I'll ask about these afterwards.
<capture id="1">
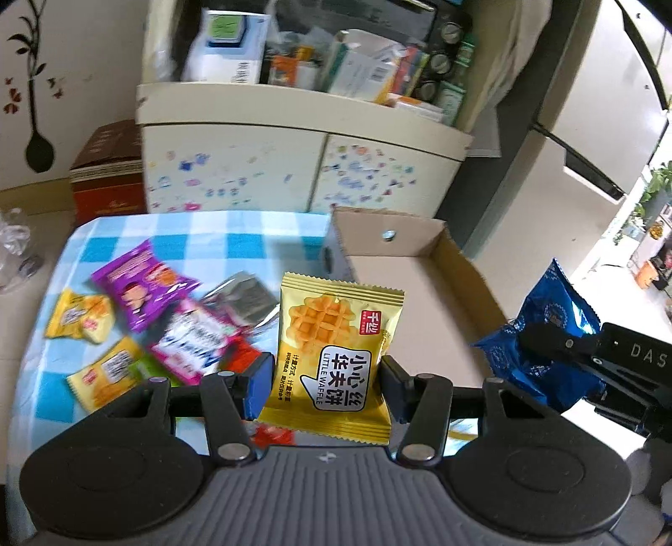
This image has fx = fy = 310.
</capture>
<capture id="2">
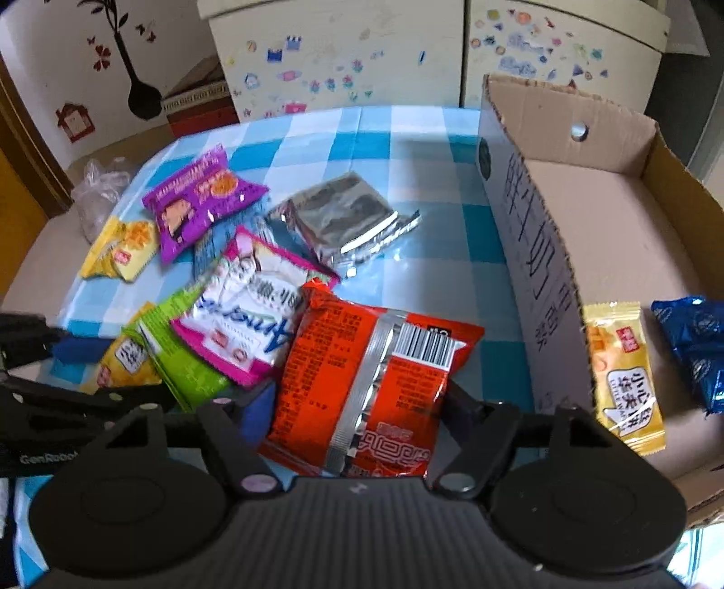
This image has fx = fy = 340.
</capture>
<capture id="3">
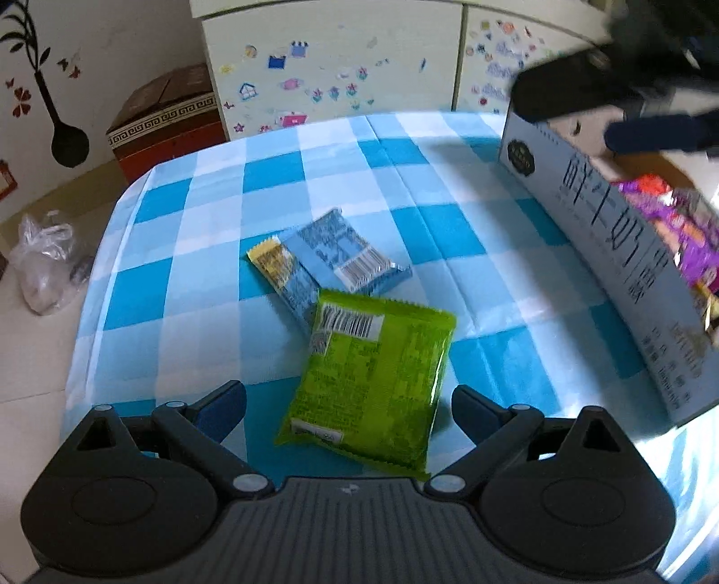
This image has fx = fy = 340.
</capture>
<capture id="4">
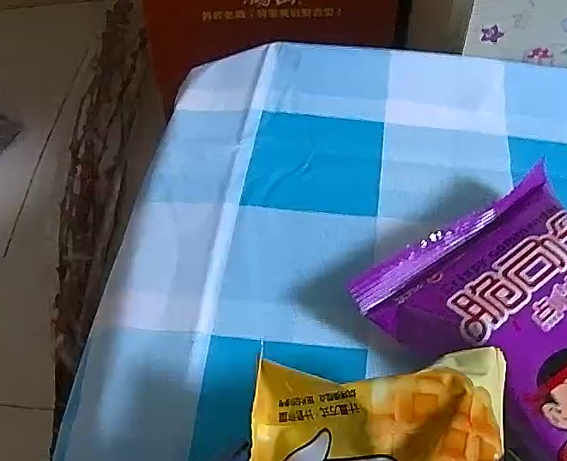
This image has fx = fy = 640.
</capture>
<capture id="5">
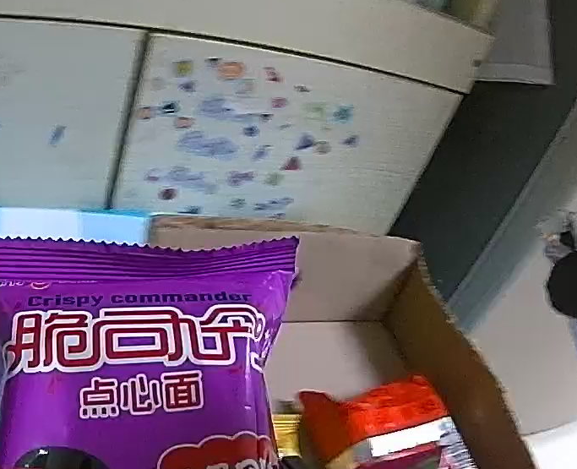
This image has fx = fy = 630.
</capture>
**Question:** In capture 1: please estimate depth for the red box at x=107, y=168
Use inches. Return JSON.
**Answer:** {"estimate_in": 19.0}

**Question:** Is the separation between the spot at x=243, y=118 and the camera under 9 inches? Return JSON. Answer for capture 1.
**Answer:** {"estimate": false}

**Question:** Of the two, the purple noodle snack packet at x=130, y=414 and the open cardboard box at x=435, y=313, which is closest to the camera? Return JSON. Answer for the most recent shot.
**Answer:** {"estimate": "purple noodle snack packet"}

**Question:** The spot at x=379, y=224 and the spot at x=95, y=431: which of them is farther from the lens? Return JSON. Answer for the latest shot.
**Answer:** {"estimate": "spot at x=379, y=224"}

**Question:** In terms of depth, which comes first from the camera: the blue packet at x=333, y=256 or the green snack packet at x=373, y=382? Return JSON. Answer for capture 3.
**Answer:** {"estimate": "green snack packet"}

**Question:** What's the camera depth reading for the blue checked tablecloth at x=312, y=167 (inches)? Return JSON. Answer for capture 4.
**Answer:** {"estimate_in": 10.2}

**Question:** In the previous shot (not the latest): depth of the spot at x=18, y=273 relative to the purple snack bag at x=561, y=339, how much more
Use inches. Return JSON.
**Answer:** {"estimate_in": 15.6}

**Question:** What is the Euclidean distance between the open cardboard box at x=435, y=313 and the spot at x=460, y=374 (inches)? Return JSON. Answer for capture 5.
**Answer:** {"estimate_in": 1.7}

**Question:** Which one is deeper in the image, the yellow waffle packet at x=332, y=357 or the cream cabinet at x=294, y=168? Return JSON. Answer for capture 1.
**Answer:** {"estimate": "cream cabinet"}

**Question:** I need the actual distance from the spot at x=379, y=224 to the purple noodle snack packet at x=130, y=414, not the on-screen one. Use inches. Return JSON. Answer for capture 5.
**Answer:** {"estimate_in": 18.3}

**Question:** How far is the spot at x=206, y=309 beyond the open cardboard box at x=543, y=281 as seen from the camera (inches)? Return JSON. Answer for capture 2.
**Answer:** {"estimate_in": 1.1}

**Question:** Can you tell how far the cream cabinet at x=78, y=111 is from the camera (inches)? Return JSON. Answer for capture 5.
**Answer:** {"estimate_in": 15.2}

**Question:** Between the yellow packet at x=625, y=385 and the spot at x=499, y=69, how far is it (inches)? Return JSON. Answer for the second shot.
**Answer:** {"estimate_in": 12.9}

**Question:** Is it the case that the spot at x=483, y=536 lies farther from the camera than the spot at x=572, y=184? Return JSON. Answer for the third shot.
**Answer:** {"estimate": false}

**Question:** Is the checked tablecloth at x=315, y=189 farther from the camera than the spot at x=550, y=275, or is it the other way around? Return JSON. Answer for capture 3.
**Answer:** {"estimate": "checked tablecloth at x=315, y=189"}

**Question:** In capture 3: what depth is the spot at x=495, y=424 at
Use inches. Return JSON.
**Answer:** {"estimate_in": 4.0}

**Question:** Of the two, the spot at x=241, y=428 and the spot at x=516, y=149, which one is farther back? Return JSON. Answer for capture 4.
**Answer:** {"estimate": "spot at x=516, y=149"}

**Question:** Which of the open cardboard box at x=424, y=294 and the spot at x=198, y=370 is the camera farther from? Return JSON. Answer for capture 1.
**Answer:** {"estimate": "open cardboard box at x=424, y=294"}

